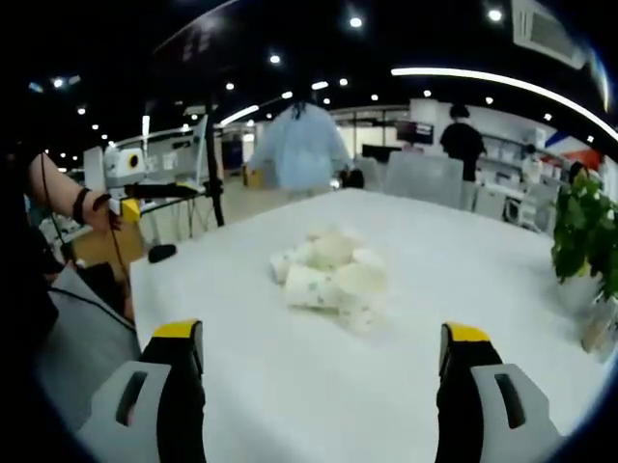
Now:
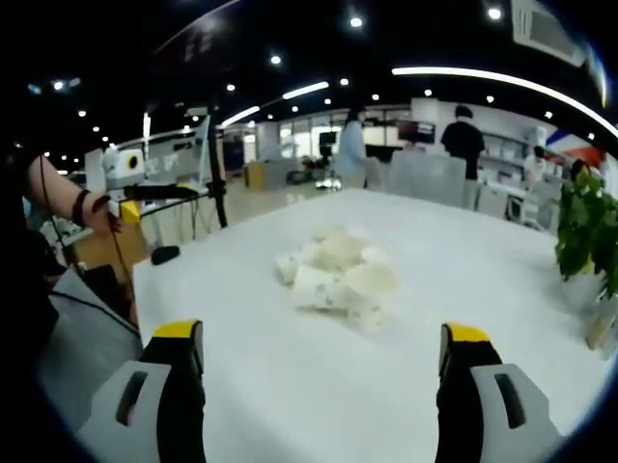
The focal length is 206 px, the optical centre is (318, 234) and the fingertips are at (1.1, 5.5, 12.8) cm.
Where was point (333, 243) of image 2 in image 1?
[326, 242]
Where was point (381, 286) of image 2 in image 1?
[373, 286]
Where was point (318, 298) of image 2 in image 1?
[310, 297]
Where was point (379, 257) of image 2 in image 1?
[370, 257]
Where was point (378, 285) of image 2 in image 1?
[370, 284]
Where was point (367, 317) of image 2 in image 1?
[357, 316]
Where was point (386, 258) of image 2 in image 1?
[379, 259]
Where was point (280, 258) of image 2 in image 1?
[274, 257]
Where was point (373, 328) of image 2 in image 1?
[363, 327]
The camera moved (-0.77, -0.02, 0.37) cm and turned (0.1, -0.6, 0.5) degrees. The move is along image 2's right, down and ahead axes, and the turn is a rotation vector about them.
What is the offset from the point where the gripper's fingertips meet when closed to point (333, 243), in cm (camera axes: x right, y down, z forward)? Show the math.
Same point in image 1: (326, 242)
Lens distortion: small
Without the rotation = (326, 242) rotated by (-0.1, 0.6, -0.5) degrees = (328, 242)
Disparity in x = 328 - 333 = -5 px, too small to triangulate
Estimated depth ~ 35.9 cm
Right of the camera = (x - centre x) * depth / focal length = (333 - 318) * 35.9 / 206 = 2.6 cm
Down from the camera = (y - centre y) * depth / focal length = (243 - 234) * 35.9 / 206 = 1.6 cm
Offset = (right, down, depth) - fingertips = (2.6, 1.6, 35.9) - (1.1, 5.5, 12.8) = (1.5, -3.9, 23.1) cm
Would the fingertips close on that exact spot? no
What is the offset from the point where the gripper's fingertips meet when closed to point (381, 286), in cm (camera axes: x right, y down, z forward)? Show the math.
Same point in image 1: (373, 286)
Lens distortion: small
Without the rotation = (373, 286) rotated by (-0.1, 0.6, -0.5) degrees = (376, 286)
Disparity in x = 376 - 381 = -5 px, too small to triangulate
Estimated depth ~ 25.3 cm
Right of the camera ~ 8.3 cm
Down from the camera ~ 6.8 cm
Offset = (right, down, depth) - fingertips = (8.3, 6.8, 25.3) - (1.1, 5.5, 12.8) = (7.2, 1.3, 12.5) cm
Would the fingertips close on that exact spot? no
